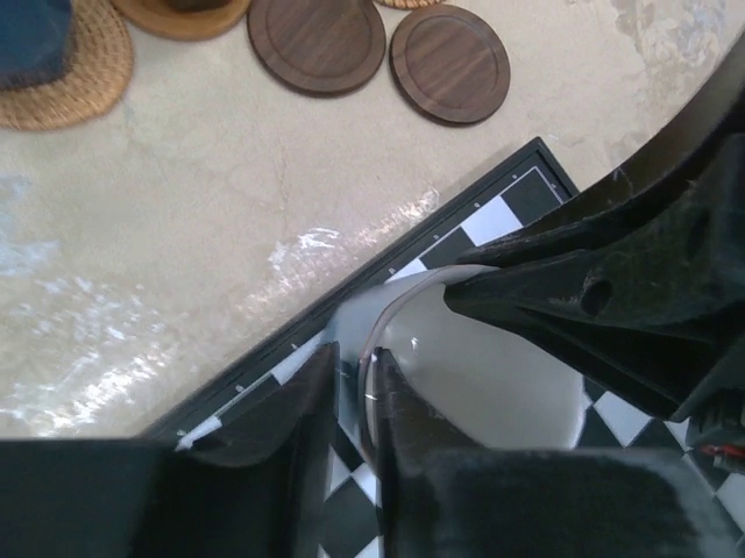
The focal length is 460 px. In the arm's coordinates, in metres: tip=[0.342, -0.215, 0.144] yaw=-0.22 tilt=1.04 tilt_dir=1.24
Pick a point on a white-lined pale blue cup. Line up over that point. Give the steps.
White-lined pale blue cup: pixel (489, 390)
Going straight down, the gripper lands at: (320, 362)
Gap right in the picture ≈ 0.058 m
Gap up in the picture ≈ -0.012 m
Picture right, in the arm's axes = (cos(yaw), sin(yaw)) = (cos(-0.22), sin(-0.22)) = (0.976, -0.218)
Picture up, in the arm's axes = (-sin(yaw), cos(yaw)) = (0.218, 0.976)
Move = gap right × picture right + gap up × picture up = 0.058 × (0.976, -0.218) + (-0.012) × (0.218, 0.976) = (0.054, -0.024) m
Goal = tip + move = (0.342, -0.215) + (0.054, -0.024) = (0.396, -0.239) m
Length of the move = √(0.054² + (-0.024)²) = 0.059 m
Lined up before the move (within 0.02 m)? 0.059 ≥ 0.02, so no
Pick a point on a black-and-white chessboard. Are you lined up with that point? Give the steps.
Black-and-white chessboard: pixel (512, 204)
Going straight down, the gripper lands at: (320, 362)
Gap right in the picture ≈ 0.119 m
Gap up in the picture ≈ 0.102 m
Picture right, in the arm's axes = (cos(yaw), sin(yaw)) = (cos(-0.22), sin(-0.22)) = (0.976, -0.218)
Picture up, in the arm's axes = (-sin(yaw), cos(yaw)) = (0.218, 0.976)
Move = gap right × picture right + gap up × picture up = 0.119 × (0.976, -0.218) + 0.102 × (0.218, 0.976) = (0.138, 0.074) m
Goal = tip + move = (0.342, -0.215) + (0.138, 0.074) = (0.480, -0.141) m
Length of the move = √(0.138² + 0.074²) = 0.157 m
Lined up (within 0.02 m)? 0.157 ≥ 0.02, so no
